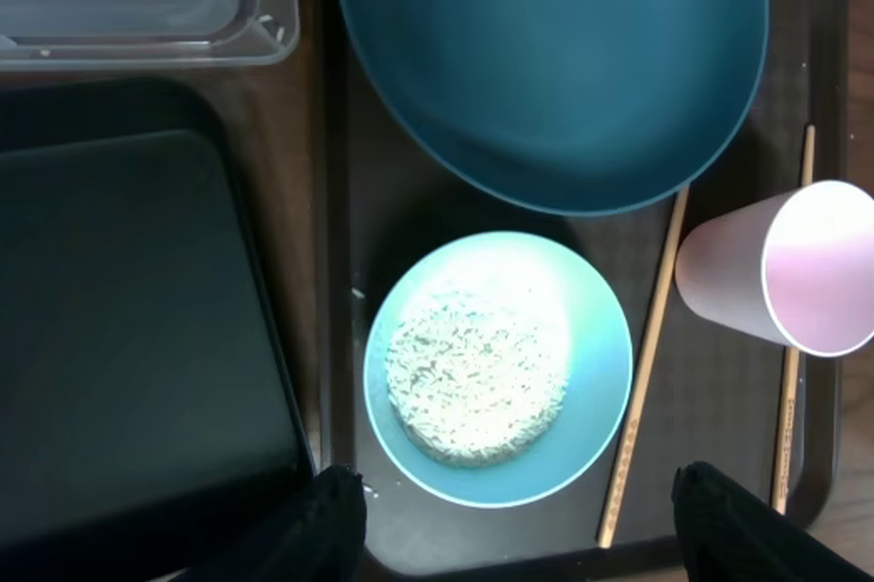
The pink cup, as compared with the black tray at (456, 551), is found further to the right in the image.
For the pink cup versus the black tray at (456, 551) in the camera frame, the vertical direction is up.
